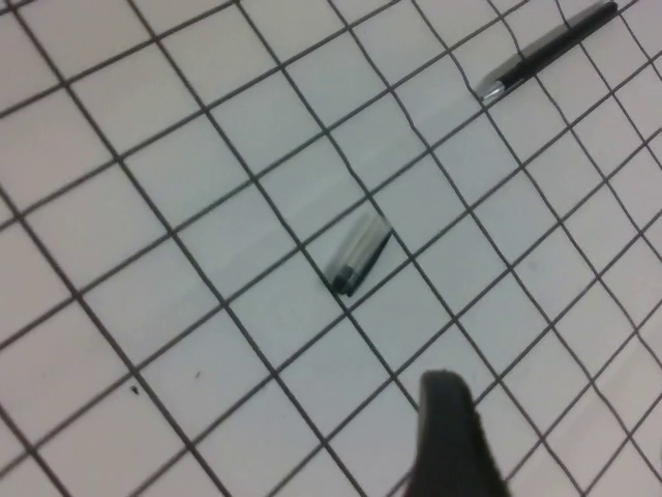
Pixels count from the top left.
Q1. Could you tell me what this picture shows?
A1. A black pen and a small pale-and-dark cylindrical piece lie on a white surface with a black grid, with a blurry dark shape at the bottom edge.

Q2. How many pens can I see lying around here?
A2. Just one.

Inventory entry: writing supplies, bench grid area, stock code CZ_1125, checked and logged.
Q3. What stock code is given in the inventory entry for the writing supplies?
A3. CZ_1125

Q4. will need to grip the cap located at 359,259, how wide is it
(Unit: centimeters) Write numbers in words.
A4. two centimetres

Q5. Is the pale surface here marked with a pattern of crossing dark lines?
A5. Yes, it is.

